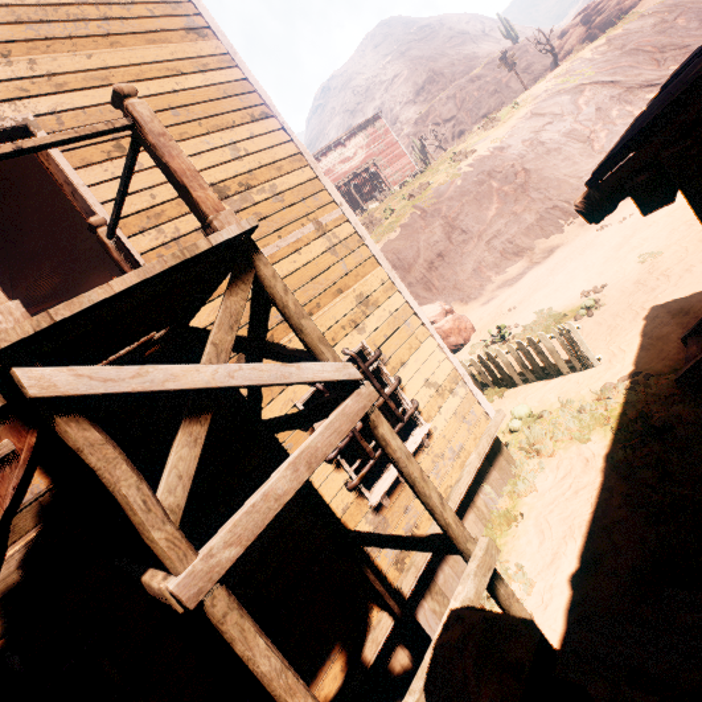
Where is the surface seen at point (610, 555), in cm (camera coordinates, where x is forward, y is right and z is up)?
(486, 284, -223)

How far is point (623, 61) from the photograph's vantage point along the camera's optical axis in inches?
877

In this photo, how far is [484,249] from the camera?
19.9 m

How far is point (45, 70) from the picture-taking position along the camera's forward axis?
425 cm

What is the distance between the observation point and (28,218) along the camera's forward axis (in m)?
8.23

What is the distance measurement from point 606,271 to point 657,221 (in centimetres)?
275

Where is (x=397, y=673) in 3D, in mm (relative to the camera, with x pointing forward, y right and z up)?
(4807, 495, -3484)

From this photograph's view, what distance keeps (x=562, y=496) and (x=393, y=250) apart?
54.0 ft

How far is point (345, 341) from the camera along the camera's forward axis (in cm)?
557

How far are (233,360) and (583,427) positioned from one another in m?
5.50

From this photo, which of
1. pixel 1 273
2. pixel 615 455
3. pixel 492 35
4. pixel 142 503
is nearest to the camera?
pixel 142 503

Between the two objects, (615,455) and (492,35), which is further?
(492,35)

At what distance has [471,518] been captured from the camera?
610 centimetres

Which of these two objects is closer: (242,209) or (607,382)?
(242,209)

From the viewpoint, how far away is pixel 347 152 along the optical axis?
36480 mm

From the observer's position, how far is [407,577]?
16.3 feet

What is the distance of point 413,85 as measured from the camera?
199ft

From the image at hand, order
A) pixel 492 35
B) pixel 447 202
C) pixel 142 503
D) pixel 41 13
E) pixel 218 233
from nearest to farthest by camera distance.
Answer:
1. pixel 142 503
2. pixel 218 233
3. pixel 41 13
4. pixel 447 202
5. pixel 492 35

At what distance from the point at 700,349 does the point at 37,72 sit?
9304 mm

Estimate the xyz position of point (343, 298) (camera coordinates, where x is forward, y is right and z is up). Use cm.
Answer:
(575, -11, 74)

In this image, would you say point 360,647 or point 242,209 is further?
point 242,209

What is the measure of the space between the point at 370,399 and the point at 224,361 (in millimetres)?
1044

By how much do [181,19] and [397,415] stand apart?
615 centimetres
